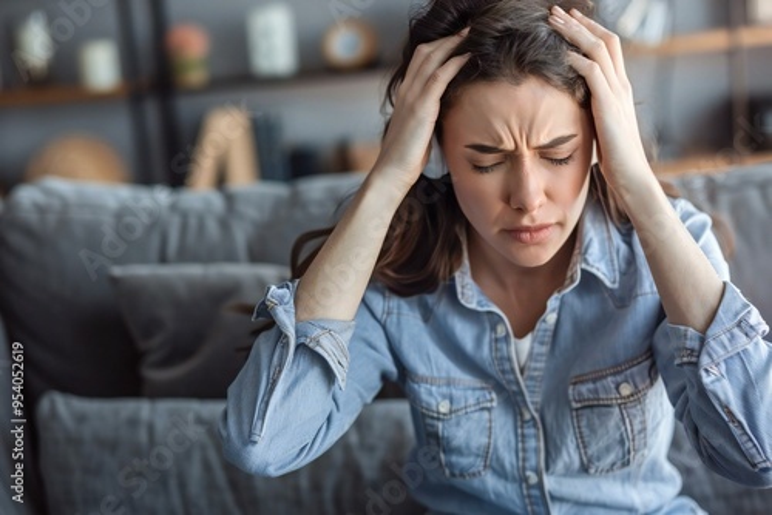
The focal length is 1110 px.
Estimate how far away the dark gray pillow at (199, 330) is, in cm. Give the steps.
Edge pixels: (109, 274), (288, 274)
Actual size ~ 26.4 cm
Size in pixels = 288 - 109 = 179 px
Distance = focal length * actual size / size in pixels = 1110 * 26.4 / 179 = 163.7 cm
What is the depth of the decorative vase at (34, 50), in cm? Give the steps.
Edge pixels: (27, 16), (43, 80)
Actual size ~ 23.0 cm
Size in pixels = sqrt((43 - 27)**2 + (80 - 16)**2) = 66 px
Distance = focal length * actual size / size in pixels = 1110 * 23.0 / 66 = 386.8 cm
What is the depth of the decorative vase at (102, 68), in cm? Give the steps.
Edge pixels: (100, 38), (100, 92)
Actual size ~ 18.3 cm
Size in pixels = 92 - 38 = 54 px
Distance = focal length * actual size / size in pixels = 1110 * 18.3 / 54 = 376.2 cm
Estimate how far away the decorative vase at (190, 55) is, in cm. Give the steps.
Edge pixels: (188, 23), (188, 87)
Actual size ~ 21.7 cm
Size in pixels = 87 - 23 = 64 px
Distance = focal length * actual size / size in pixels = 1110 * 21.7 / 64 = 376.4 cm
